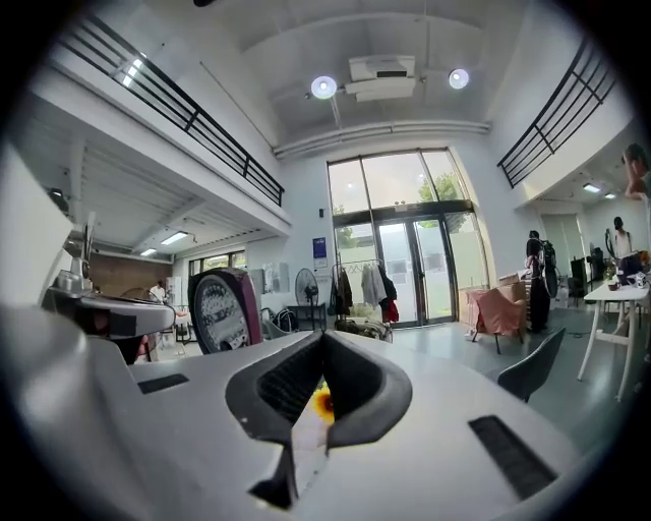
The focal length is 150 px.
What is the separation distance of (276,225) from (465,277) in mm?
4209

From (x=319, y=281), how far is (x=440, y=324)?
9.002 feet

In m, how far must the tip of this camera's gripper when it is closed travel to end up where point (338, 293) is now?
2.72

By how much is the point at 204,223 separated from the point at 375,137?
465.4 centimetres

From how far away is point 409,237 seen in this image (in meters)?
3.12

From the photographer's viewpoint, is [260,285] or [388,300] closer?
[388,300]

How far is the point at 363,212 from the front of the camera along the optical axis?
3.44 m

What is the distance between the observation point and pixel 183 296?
4.37m

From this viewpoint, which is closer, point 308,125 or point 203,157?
point 203,157

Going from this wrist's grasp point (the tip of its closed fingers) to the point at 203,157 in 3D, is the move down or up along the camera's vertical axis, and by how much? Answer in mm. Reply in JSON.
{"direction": "up", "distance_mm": 1252}

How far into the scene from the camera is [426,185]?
316.2cm

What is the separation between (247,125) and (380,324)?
501.6 cm

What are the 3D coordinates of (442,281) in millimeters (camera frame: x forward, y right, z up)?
(2788, 2505, -498)

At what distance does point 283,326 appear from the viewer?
1623 mm

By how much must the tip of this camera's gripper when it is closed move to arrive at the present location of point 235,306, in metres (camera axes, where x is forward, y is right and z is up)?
(0.176, -0.177, -0.047)

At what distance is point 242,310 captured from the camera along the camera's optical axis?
26.1cm

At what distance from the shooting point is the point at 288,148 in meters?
3.50

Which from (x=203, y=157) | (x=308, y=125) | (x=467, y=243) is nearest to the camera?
(x=203, y=157)

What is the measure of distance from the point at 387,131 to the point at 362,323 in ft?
14.62

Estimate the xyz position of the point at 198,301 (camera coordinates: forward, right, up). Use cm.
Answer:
(33.4, -33.5, -11.6)

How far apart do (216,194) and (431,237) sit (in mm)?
4005

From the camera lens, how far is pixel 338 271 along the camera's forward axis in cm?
320.3

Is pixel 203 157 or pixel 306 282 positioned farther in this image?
pixel 306 282

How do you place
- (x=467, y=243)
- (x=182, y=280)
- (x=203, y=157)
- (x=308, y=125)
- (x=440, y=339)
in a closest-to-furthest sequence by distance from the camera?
(x=203, y=157) → (x=440, y=339) → (x=467, y=243) → (x=308, y=125) → (x=182, y=280)

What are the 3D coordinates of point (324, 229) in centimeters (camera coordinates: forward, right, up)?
(339.0, -0.3, 63.6)

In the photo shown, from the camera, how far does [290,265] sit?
345.7 centimetres

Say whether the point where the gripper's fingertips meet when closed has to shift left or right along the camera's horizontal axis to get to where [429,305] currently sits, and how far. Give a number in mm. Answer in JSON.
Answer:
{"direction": "right", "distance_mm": 2200}
